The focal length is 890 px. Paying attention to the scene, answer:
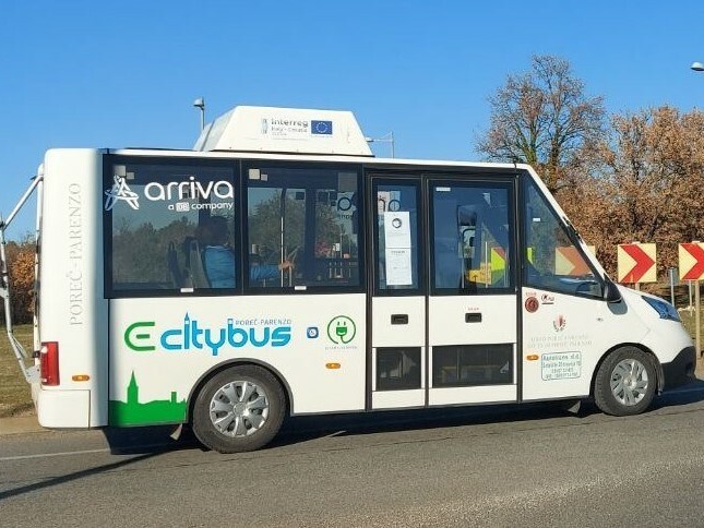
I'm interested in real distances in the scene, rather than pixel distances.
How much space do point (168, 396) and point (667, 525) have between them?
444 cm

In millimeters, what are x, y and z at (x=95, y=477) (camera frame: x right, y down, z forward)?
(-2155, 1794, 7548)

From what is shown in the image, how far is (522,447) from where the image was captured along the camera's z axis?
820cm

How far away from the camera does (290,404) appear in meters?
8.43

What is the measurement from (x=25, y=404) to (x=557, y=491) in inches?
286

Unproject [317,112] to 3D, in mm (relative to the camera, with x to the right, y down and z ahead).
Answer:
(-344, -1493, 8796)

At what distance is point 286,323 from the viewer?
834 cm

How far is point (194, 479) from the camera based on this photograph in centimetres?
730

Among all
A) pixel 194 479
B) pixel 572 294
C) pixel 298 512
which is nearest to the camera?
pixel 298 512

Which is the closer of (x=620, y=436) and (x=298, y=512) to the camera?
(x=298, y=512)

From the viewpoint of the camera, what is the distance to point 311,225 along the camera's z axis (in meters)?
8.43

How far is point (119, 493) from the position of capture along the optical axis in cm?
689

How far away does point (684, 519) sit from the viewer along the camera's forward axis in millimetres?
5685

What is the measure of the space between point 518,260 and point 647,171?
100.0ft

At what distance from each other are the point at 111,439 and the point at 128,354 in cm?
190

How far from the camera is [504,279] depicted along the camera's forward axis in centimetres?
904

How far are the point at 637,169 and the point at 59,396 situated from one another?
3361 cm

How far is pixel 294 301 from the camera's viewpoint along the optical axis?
836 centimetres

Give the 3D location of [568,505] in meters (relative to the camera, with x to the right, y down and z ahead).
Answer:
(1.49, 1.67, 6.10)

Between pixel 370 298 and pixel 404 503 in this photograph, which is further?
pixel 370 298

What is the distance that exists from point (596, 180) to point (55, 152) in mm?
32916

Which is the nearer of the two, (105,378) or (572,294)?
(105,378)

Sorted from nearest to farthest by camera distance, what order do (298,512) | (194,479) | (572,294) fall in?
(298,512) < (194,479) < (572,294)
